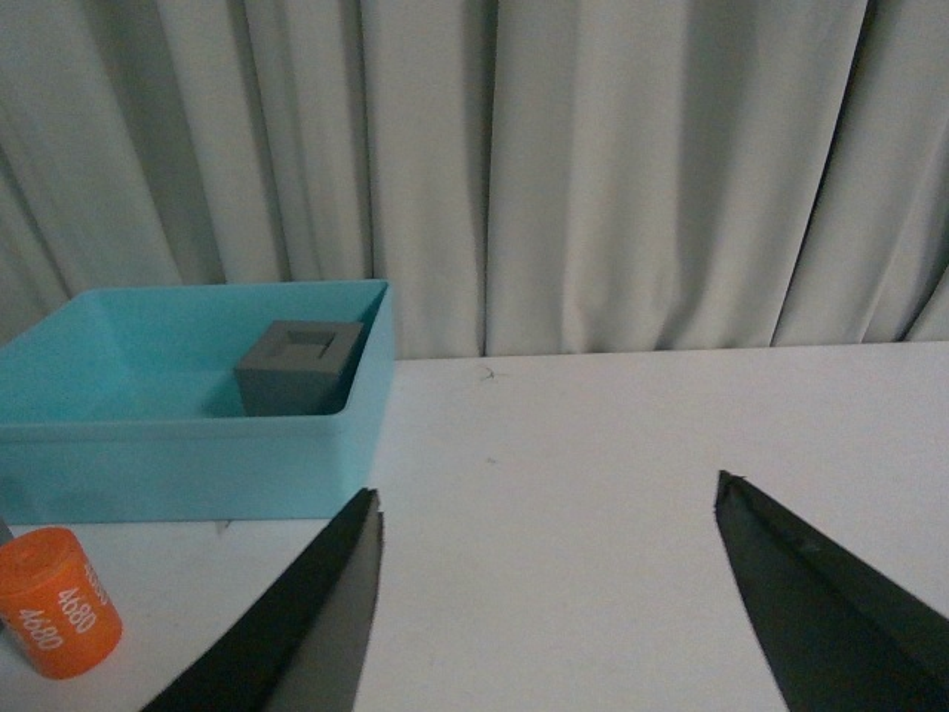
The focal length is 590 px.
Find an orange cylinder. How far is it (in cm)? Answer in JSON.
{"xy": [55, 600], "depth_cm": 32.0}
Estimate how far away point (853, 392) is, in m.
0.590
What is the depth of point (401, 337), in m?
0.637
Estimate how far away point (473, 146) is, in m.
0.537
